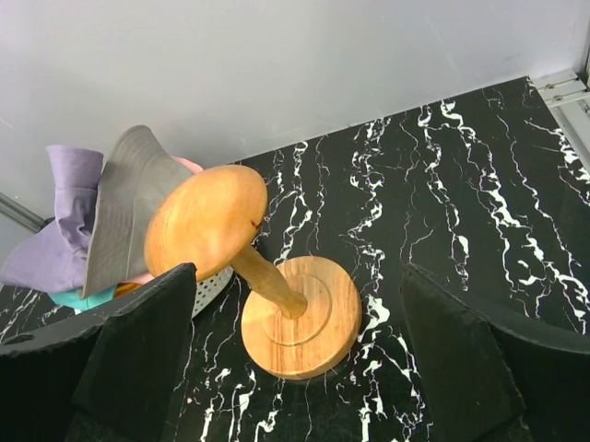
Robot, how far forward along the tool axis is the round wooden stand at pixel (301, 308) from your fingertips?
11.6cm
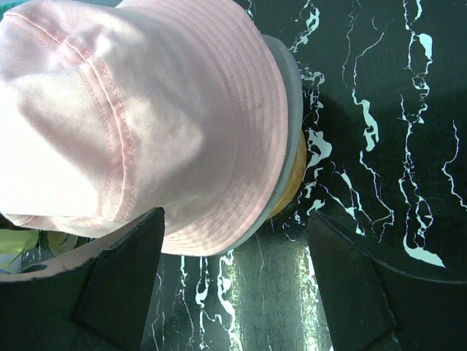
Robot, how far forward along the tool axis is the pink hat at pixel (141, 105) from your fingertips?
4.4cm
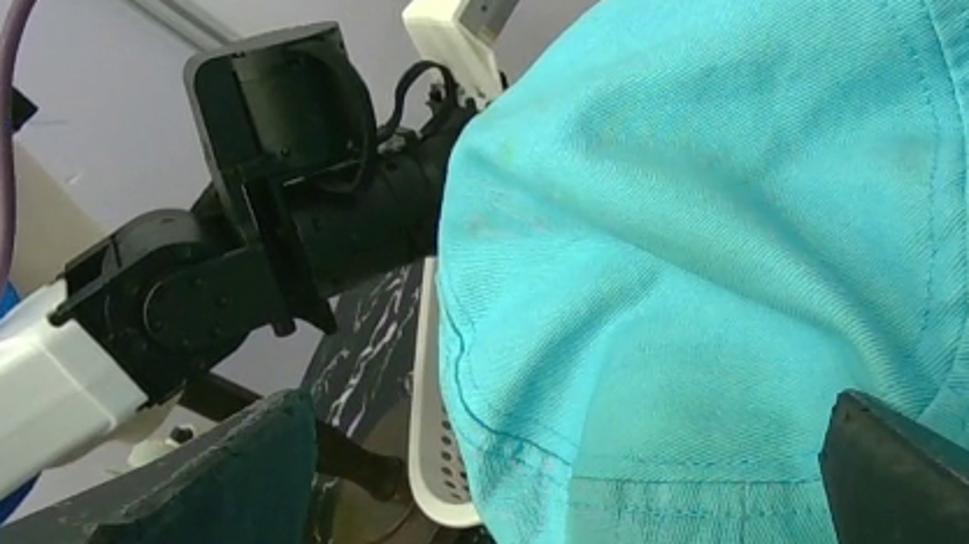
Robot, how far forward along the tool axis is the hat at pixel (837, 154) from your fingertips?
4.1cm
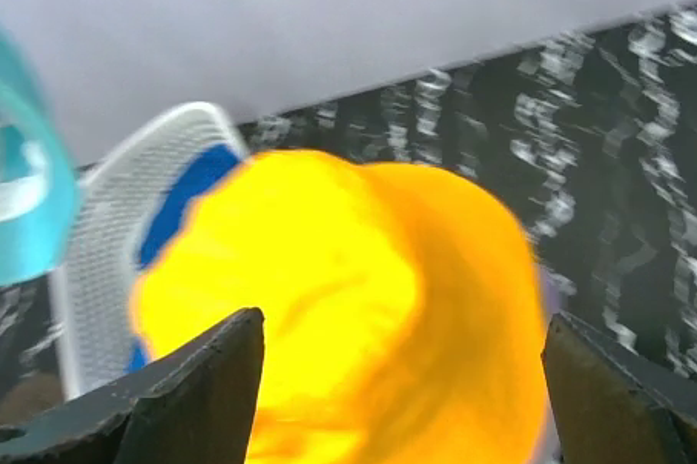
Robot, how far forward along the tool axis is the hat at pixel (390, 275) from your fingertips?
7.1cm
